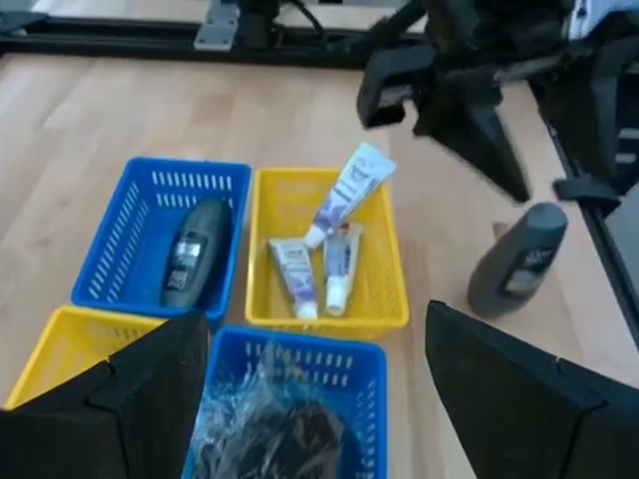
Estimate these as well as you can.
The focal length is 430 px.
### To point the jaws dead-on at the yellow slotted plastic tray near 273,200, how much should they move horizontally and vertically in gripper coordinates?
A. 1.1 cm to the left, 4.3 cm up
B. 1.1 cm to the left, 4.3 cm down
B. 1.1 cm to the left, 4.3 cm down

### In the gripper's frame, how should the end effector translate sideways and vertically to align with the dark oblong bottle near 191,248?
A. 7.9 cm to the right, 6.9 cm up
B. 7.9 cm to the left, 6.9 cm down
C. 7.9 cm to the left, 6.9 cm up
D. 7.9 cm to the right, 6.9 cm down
B. 7.9 cm to the left, 6.9 cm down

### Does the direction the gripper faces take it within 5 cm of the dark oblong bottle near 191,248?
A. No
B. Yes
A. No

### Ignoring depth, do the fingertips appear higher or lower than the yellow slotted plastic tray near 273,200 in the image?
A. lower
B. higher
A. lower

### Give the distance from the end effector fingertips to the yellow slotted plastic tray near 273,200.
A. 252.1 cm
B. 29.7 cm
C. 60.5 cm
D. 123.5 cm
B. 29.7 cm

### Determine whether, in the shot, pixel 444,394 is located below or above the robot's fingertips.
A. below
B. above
A. below

